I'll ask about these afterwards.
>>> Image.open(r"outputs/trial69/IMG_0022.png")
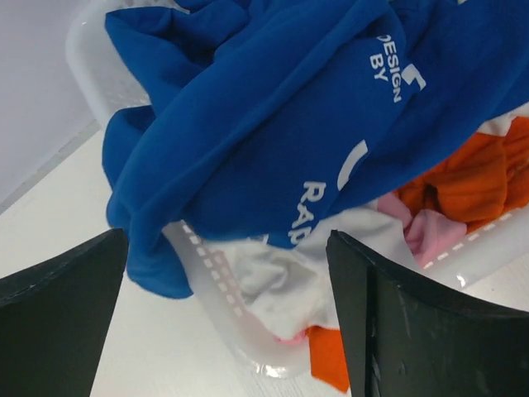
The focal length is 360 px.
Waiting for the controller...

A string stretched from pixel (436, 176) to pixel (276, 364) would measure 6.5 inches.
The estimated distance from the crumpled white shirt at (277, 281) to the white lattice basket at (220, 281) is 1.9 inches.
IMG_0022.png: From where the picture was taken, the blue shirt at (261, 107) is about 6.4 inches away.
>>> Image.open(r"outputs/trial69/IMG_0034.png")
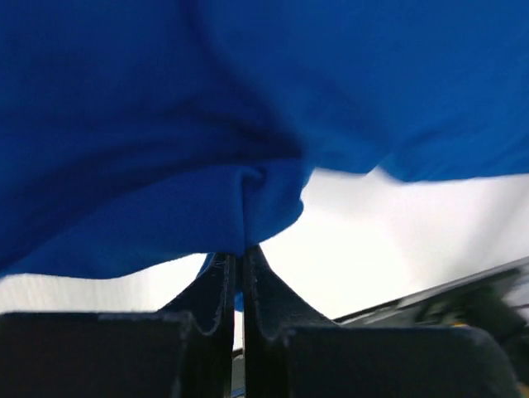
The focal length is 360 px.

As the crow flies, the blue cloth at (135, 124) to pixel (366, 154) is 5.9 inches.
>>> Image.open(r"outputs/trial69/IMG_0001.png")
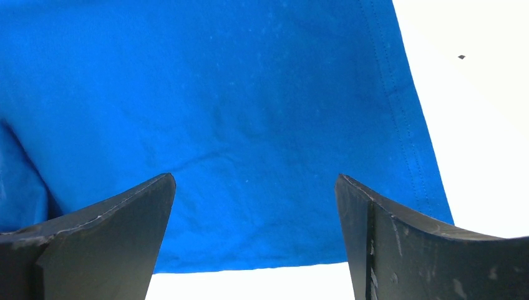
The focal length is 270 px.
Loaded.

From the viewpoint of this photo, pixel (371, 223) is 3.8 inches away.
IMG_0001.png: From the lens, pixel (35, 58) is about 11.2 inches away.
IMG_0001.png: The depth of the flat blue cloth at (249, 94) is 8.5 inches.
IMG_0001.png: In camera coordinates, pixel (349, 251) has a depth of 4.8 inches.
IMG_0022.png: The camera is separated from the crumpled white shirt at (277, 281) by 8.6 inches.
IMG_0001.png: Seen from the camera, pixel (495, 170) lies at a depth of 6.8 inches.
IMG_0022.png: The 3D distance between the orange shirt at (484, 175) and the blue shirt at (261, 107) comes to 6.0 inches.
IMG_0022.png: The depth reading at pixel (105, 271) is 4.8 inches.
